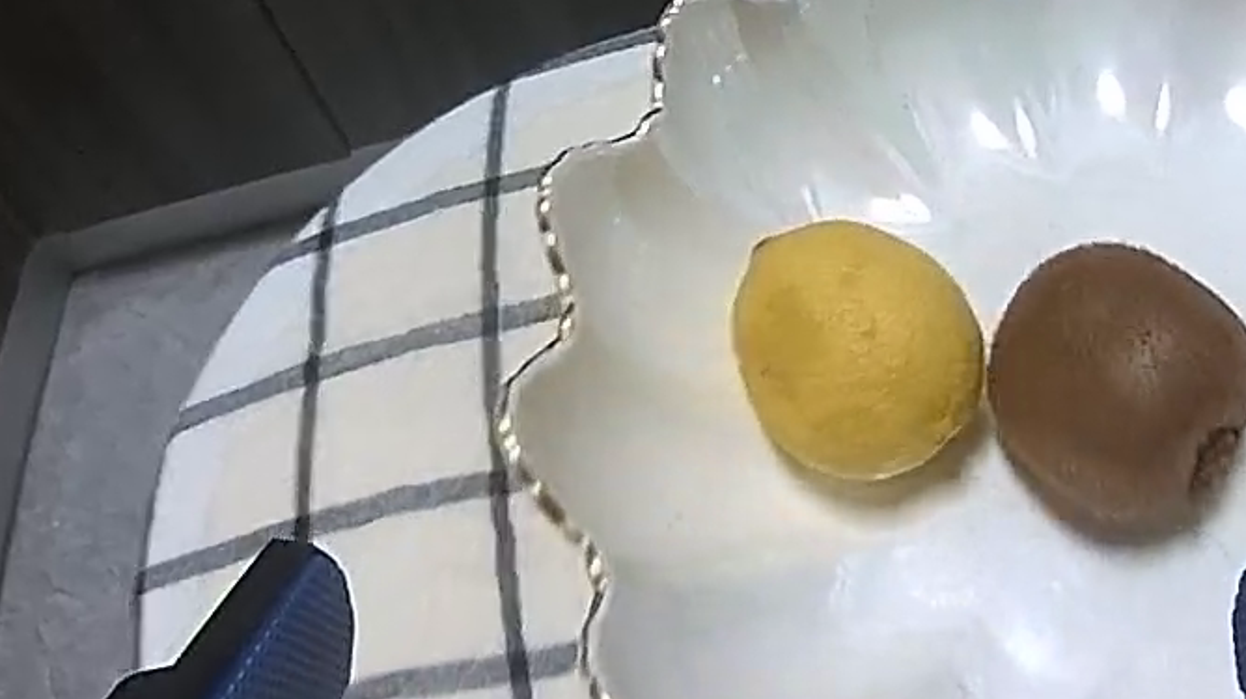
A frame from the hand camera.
(1) Getting the brown kiwi to the lemon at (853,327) means moving it which way on screen, right or left?
[a] left
[b] right
Solution: a
(2) Is the lemon narrow enough for the jaws at an opening of 0.03m?
[a] No
[b] Yes
Solution: a
